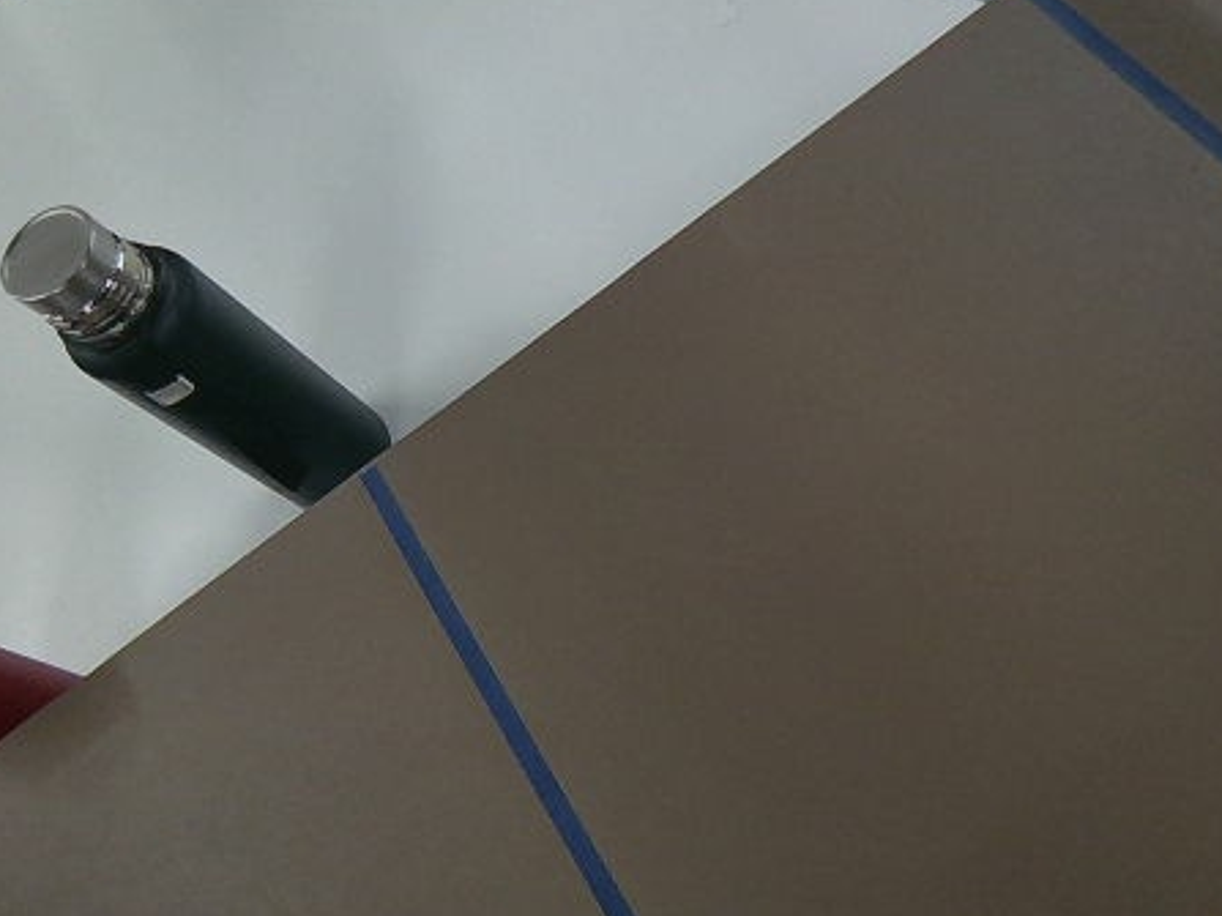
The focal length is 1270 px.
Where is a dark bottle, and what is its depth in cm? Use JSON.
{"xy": [143, 318], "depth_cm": 57.2}
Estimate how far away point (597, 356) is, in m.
0.611
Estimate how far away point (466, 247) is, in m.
0.793
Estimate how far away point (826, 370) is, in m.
0.575
